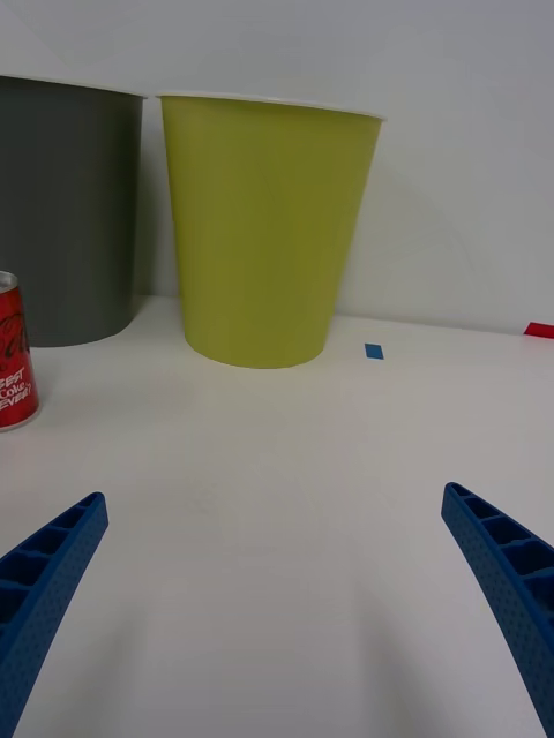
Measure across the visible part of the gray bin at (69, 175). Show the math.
Actual size ≈ 22.7 cm
Edges: (70, 84), (70, 344)
Size in pixels = 344 − 84 = 260 px
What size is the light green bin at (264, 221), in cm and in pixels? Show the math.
Actual size ≈ 22.7 cm
Edges: (241, 364), (271, 102)
Size in pixels = √((271 − 241)² + (364 − 102)²) = 264 px
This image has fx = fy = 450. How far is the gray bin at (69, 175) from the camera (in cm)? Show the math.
Depth = focal length × actual size ÷ size in pixels = 450 × 22.7 ÷ 260 = 39.3 cm
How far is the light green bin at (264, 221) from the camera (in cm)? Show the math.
Depth = focal length × actual size ÷ size in pixels = 450 × 22.7 ÷ 264 = 38.7 cm
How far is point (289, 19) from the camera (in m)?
0.457
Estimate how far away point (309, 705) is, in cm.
18.9
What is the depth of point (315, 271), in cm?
41.3
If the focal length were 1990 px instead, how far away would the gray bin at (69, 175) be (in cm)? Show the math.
Depth = focal length × actual size ÷ size in pixels = 1990 × 22.7 ÷ 260 = 173.7 cm
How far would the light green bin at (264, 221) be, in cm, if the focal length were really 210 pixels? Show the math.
Depth = focal length × actual size ÷ size in pixels = 210 × 22.7 ÷ 264 = 18.1 cm
